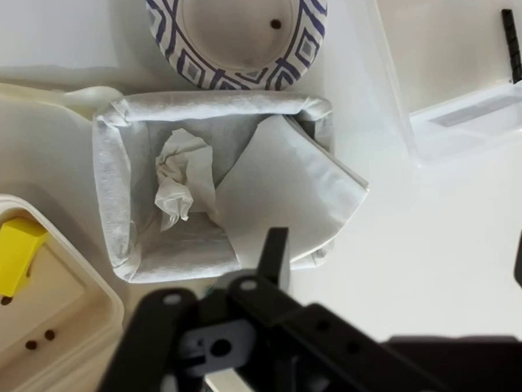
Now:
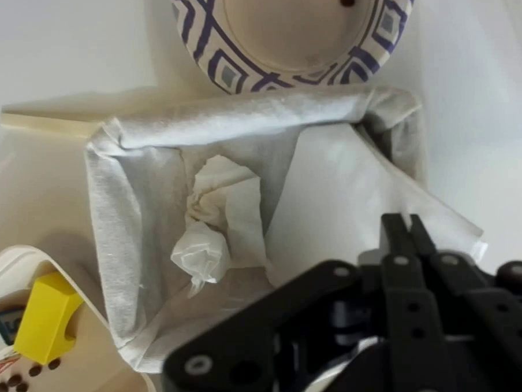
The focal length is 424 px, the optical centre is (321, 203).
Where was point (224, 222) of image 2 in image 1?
[184, 178]
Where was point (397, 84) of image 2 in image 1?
[306, 86]
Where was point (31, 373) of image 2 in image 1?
out of view
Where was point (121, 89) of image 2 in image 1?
[84, 66]
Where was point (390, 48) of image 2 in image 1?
[308, 65]
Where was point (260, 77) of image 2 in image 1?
[213, 72]
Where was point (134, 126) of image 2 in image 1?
[139, 107]
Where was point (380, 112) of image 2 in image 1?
[309, 111]
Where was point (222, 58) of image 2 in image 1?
[186, 56]
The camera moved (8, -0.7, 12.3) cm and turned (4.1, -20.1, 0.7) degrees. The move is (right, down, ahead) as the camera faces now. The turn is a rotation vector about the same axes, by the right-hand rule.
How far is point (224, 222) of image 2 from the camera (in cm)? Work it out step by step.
Match in image 1: (184, 178)
Lens distortion: small
With the camera's turn undone = (184, 178) rotated by (-4.1, 20.1, -0.7) degrees = (337, 210)
Shift in x = 337 - 224 = 113 px
Pixels from centre = 337 - 321 = 16 px
Depth = (focal length · move right - pixels from centre · move ahead) / shift = (424 · 8 - 16 · 12.3) / 113 = (3392 - 196.8) / 113 = 3195.2 / 113 = 28.3 cm
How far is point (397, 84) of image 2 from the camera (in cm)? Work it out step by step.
Match in image 1: (306, 86)
Lens distortion: small
With the camera's turn undone = (306, 86) rotated by (-4.1, 20.1, -0.7) degrees = (457, 113)
Shift in x = 457 - 397 = 60 px
Pixels from centre = 457 - 321 = 136 px
Depth = (focal length · move right - pixels from centre · move ahead) / shift = (424 · 8 - 136 · 12.3) / 60 = (3392 - 1672.8) / 60 = 1719.2 / 60 = 28.7 cm
